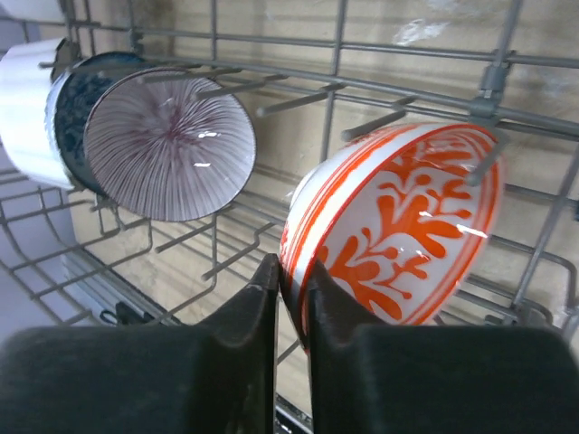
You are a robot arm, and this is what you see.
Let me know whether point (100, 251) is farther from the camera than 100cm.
no
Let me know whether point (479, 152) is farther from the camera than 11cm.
yes
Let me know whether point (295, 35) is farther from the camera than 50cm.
no
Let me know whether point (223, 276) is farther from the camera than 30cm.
yes
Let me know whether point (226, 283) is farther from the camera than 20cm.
yes
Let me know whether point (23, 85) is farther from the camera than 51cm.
no
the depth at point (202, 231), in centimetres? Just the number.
39.6
